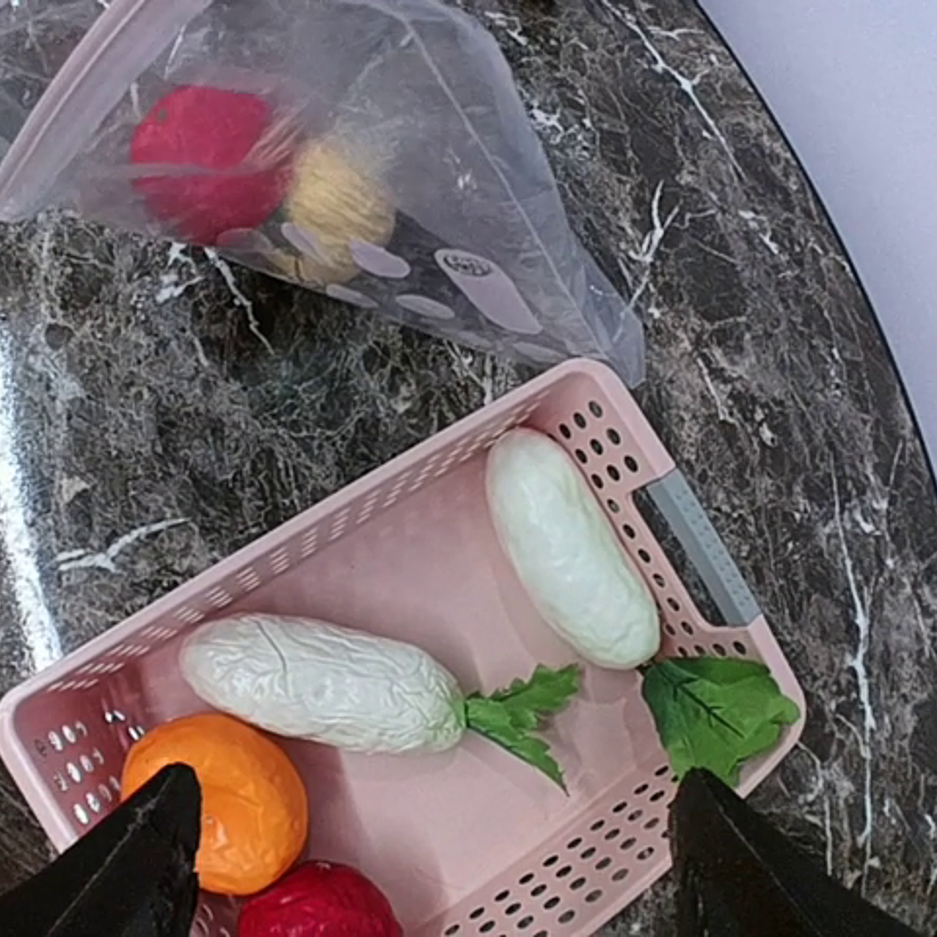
For a person facing the camera, which one is on their right, the orange at pixel (254, 811) or the grey handle?

the orange

Which would a vertical shutter slit moving right-to-left across the frame expose last, the grey handle or the orange at pixel (254, 811)?

the orange

